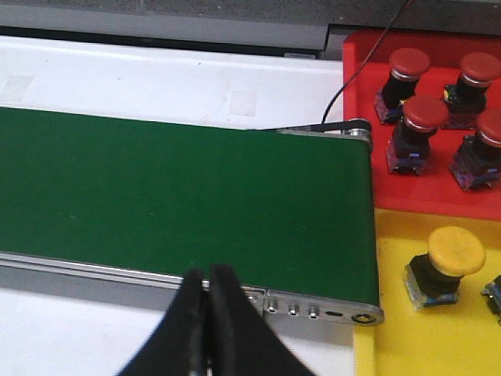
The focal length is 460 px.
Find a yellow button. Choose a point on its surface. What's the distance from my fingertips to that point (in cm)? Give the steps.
Where the fingertips would meet: at (215, 303), depth ≈ 11.7 cm
Yellow button: at (456, 253), depth ≈ 32.1 cm
Forward = object depth − fingertip depth = 32.1 − 11.7 = 20.4 cm
Right of the fingertips ≈ 17.2 cm
Down from the fingertips ≈ 2.0 cm
Distance = √(forward² + right² + down²) = √(20.4² + 17.2² + 2.0²) = 26.8 cm
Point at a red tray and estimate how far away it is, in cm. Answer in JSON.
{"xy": [432, 192], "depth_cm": 44.2}
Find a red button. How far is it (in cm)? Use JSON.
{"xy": [410, 62], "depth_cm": 44.4}
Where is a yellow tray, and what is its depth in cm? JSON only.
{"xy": [436, 360], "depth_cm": 35.2}
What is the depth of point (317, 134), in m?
0.40
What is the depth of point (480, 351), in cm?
35.4
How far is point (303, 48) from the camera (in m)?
0.57
